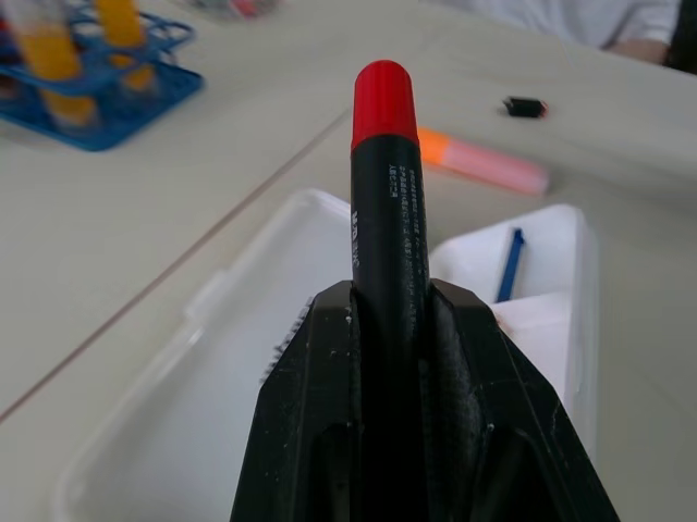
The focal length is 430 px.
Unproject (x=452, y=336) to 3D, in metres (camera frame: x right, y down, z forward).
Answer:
(0.017, 0.012, 0.070)

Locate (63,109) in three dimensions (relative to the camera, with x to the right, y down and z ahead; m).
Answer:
(-0.196, -0.106, 0.291)

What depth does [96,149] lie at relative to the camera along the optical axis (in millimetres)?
303

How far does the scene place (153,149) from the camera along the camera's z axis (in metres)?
0.313

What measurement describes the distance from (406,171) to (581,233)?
0.508 ft

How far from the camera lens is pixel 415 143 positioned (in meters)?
0.103

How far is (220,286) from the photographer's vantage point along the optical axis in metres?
0.231

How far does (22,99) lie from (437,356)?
1.219 ft

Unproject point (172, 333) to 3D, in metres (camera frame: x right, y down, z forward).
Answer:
(-0.086, 0.035, 0.210)

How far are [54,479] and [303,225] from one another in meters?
0.172

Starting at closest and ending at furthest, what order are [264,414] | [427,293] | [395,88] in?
[264,414], [427,293], [395,88]

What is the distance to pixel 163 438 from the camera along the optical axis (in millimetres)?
176

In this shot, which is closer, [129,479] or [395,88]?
[395,88]

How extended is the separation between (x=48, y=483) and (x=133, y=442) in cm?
3.1

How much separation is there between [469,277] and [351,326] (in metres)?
0.181

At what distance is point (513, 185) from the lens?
1.031 feet

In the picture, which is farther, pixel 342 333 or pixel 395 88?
pixel 395 88

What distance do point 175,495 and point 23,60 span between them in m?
0.291

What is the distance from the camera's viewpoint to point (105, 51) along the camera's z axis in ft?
1.012

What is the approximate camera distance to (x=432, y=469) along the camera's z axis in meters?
0.068

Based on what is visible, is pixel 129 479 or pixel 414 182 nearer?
pixel 414 182

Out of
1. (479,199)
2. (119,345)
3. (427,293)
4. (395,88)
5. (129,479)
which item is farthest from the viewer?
(479,199)

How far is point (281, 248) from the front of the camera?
25.3 centimetres
